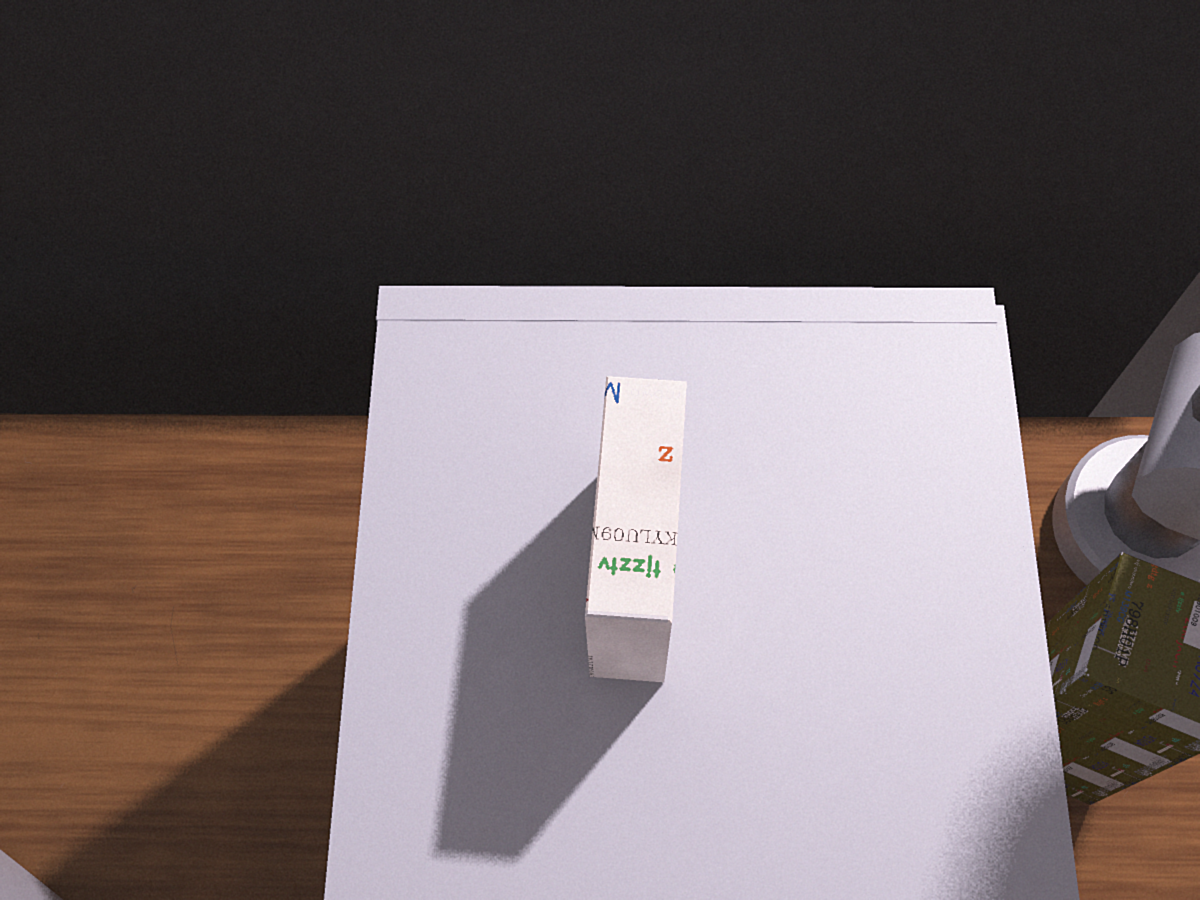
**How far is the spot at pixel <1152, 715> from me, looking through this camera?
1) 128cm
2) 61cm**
2

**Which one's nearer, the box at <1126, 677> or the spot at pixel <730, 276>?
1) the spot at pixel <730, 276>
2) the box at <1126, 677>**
2

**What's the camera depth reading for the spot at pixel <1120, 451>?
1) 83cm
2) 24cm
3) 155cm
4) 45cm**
1

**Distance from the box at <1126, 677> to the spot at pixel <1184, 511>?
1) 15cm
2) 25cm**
1

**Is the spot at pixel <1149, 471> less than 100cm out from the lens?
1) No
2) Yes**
2

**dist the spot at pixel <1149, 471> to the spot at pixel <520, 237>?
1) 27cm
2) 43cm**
2

